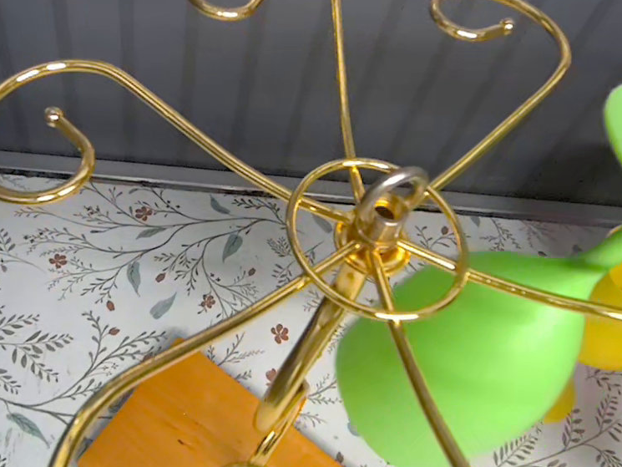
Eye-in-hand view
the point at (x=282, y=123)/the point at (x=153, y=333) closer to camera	The point at (x=153, y=333)
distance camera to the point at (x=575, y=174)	68.5 centimetres
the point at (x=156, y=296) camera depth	49.8 centimetres
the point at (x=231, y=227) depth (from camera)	55.8 centimetres
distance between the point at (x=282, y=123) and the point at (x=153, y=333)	23.9 centimetres
